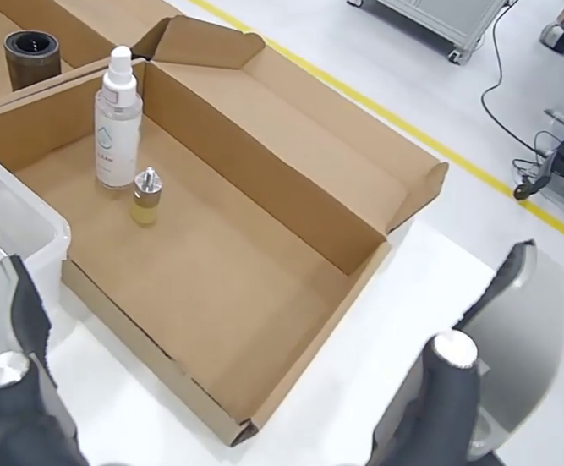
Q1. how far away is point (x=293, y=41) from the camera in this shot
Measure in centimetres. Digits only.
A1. 220.5

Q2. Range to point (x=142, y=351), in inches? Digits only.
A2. 11.5

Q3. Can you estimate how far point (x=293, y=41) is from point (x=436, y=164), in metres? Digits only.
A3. 1.888

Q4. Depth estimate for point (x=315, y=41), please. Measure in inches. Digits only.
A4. 91.4

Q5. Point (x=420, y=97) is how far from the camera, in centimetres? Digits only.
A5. 227.2

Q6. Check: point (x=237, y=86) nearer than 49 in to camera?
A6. Yes

